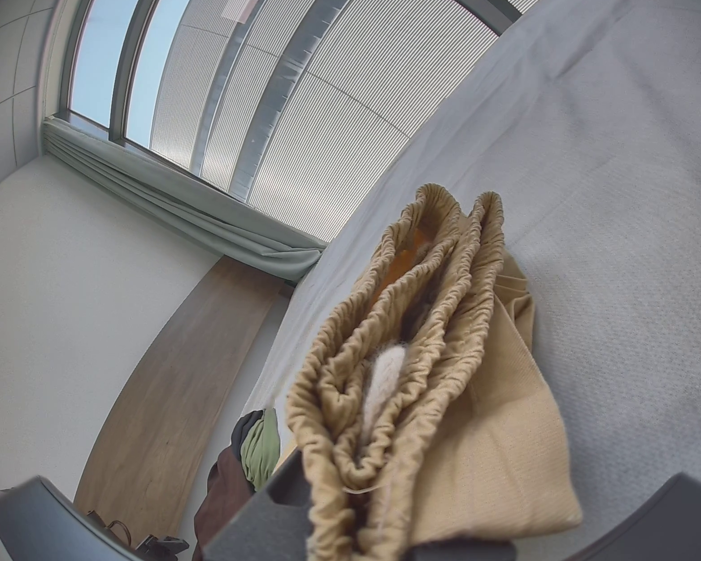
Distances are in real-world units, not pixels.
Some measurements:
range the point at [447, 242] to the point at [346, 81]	103.6 cm
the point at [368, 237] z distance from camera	49.6 cm
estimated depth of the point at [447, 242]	9.6 cm
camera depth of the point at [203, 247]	122.7 cm
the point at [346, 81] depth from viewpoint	77.4 cm
